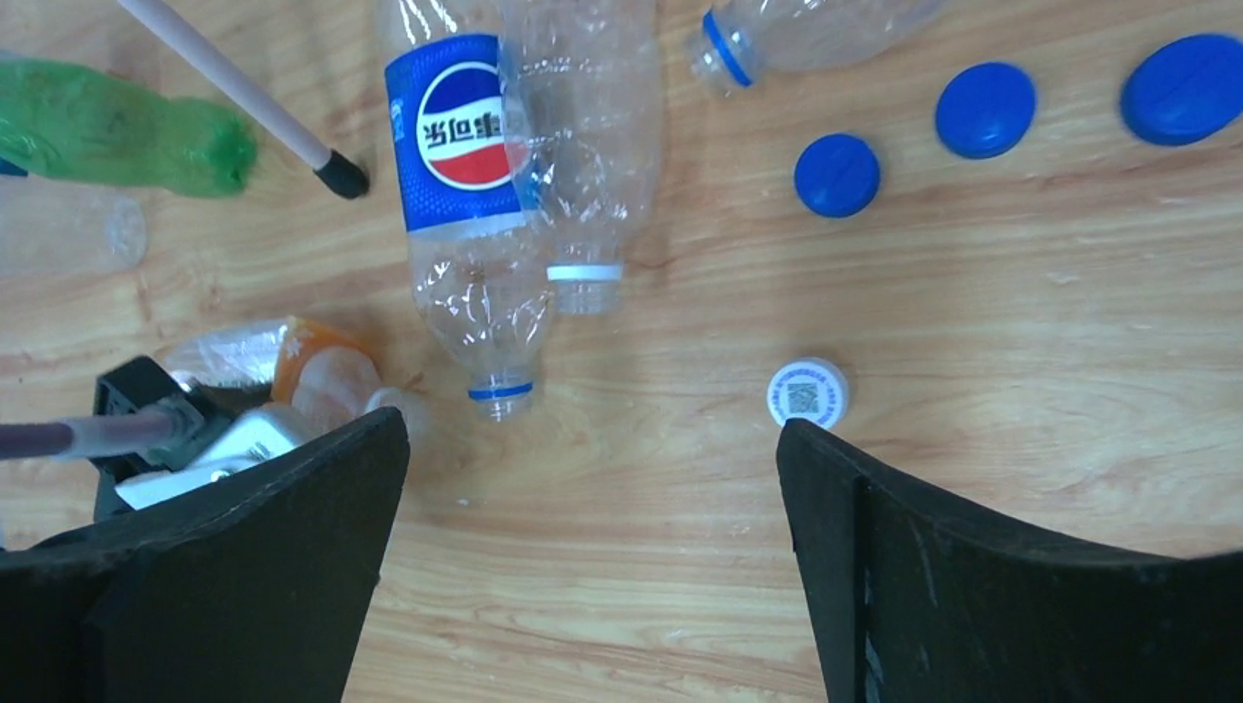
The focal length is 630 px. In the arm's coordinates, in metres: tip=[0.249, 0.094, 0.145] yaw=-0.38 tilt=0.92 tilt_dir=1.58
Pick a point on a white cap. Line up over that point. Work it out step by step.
White cap: at (808, 393)
Going straight down, the gripper lands at: (745, 376)
Error right in the image ≈ 0.029 m
Error up in the image ≈ -0.005 m
Image right, in the arm's axes = (cos(yaw), sin(yaw)) = (cos(-0.38), sin(-0.38)) = (0.929, -0.371)
Image up, in the arm's axes = (-sin(yaw), cos(yaw)) = (0.371, 0.929)
Move = error right × image right + error up × image up = 0.029 × (0.929, -0.371) + (-0.005) × (0.371, 0.929) = (0.025, -0.015) m
Goal = tip + move = (0.249, 0.094) + (0.025, -0.015) = (0.274, 0.079) m
Distance to move = √(0.025² + (-0.015)²) = 0.029 m
Already lined up (within 0.02 m)? 0.029 ≥ 0.02, so no
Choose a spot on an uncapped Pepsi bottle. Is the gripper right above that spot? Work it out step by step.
Uncapped Pepsi bottle: at (453, 132)
Going straight down, the gripper lands at: (745, 376)
Error right in the image ≈ -0.112 m
Error up in the image ≈ 0.104 m
Image right, in the arm's axes = (cos(yaw), sin(yaw)) = (cos(-0.38), sin(-0.38)) = (0.929, -0.371)
Image up, in the arm's axes = (-sin(yaw), cos(yaw)) = (0.371, 0.929)
Move = error right × image right + error up × image up = -0.112 × (0.929, -0.371) + 0.104 × (0.371, 0.929) = (-0.065, 0.138) m
Goal = tip + move = (0.249, 0.094) + (-0.065, 0.138) = (0.184, 0.232) m
Distance to move = √((-0.065)² + 0.138²) = 0.153 m
Lined up (within 0.02 m)? 0.153 ≥ 0.02, so no
